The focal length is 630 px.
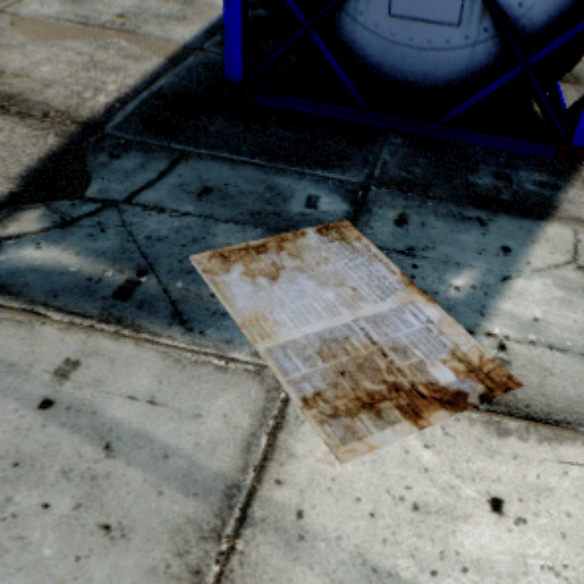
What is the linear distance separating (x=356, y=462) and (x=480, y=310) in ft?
4.36

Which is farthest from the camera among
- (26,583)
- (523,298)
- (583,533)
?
(523,298)

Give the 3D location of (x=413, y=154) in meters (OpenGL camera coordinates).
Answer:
(0.95, 1.01, -4.98)

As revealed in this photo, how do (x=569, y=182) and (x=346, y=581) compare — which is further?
(x=569, y=182)

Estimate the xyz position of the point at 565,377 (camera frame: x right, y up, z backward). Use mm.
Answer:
(1390, -441, -3051)

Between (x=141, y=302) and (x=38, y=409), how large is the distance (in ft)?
2.67

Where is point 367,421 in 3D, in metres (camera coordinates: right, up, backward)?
(0.35, -0.59, -2.77)

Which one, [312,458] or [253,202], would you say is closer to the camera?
[312,458]

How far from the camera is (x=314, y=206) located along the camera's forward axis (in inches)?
168

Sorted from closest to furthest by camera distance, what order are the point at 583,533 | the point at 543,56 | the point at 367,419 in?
the point at 583,533 → the point at 367,419 → the point at 543,56

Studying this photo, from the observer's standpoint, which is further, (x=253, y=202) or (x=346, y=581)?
(x=253, y=202)

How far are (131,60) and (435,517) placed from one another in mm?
5098

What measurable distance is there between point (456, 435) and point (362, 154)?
2.75 meters

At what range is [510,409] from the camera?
9.39ft

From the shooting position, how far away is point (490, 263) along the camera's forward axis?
3845mm

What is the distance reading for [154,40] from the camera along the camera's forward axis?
6552 millimetres

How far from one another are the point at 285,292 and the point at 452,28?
8.65ft

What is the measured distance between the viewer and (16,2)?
7.10m

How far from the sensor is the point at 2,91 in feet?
17.6

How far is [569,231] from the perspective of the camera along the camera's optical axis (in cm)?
420

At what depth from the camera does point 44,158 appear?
455 centimetres

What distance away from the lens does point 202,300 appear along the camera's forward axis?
3412 millimetres

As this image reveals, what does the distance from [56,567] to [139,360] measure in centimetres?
107
